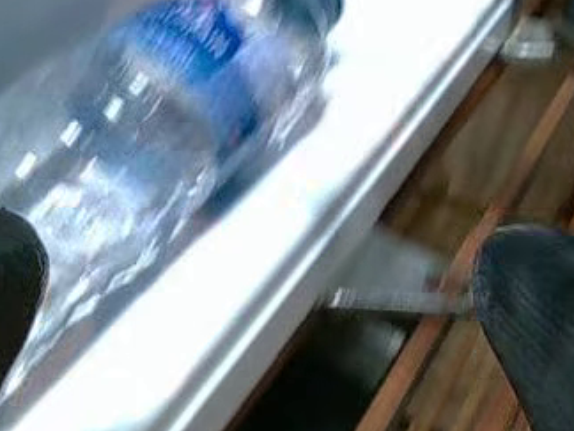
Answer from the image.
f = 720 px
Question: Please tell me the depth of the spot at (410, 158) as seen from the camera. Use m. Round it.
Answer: 0.30 metres

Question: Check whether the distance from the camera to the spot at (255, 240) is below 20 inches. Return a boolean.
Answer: true

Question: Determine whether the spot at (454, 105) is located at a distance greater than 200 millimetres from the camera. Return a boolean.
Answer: true

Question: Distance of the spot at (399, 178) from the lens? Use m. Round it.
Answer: 0.30 metres

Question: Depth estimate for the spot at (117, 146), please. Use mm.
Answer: 215 millimetres

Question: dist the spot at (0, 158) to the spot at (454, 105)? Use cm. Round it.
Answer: 20 centimetres

